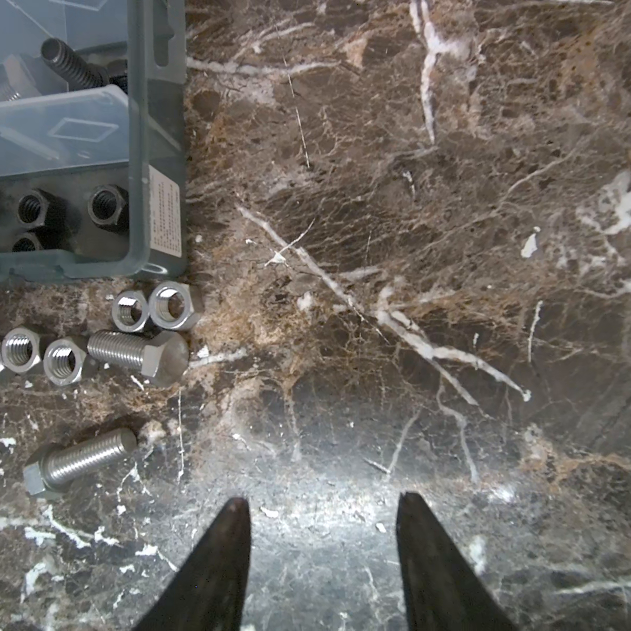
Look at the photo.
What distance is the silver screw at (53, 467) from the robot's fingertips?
16.6 centimeters.

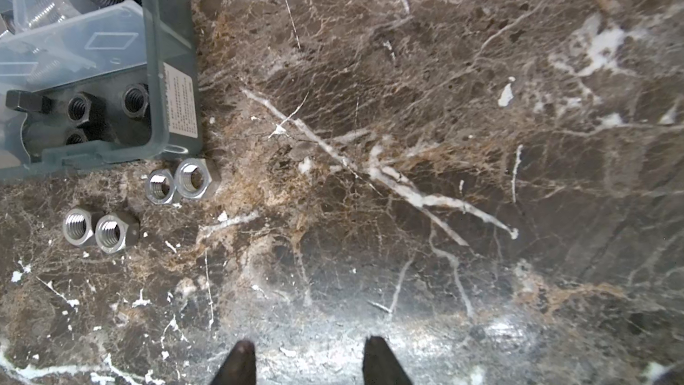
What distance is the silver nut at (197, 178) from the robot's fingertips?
14.0 centimeters.

